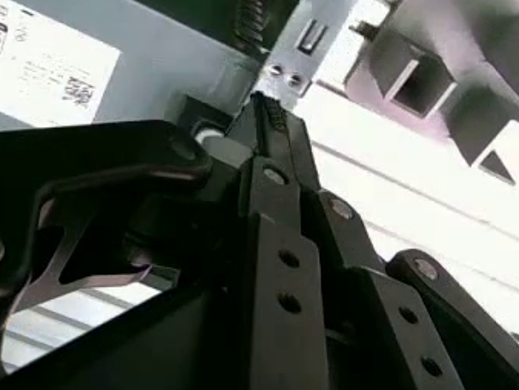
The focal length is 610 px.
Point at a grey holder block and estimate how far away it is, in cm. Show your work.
Position in the image: (415, 80)
Endpoints: (392, 104), (421, 50)
Span in the image = √((421 - 392)² + (104 - 50)²) = 61 px
True span ≈ 3.3 cm
Distance = focal length × true span / span in the image = 610 × 3.3 / 61 = 33.0 cm
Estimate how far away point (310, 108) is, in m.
0.390
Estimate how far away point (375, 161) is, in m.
0.408
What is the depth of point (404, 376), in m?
0.081
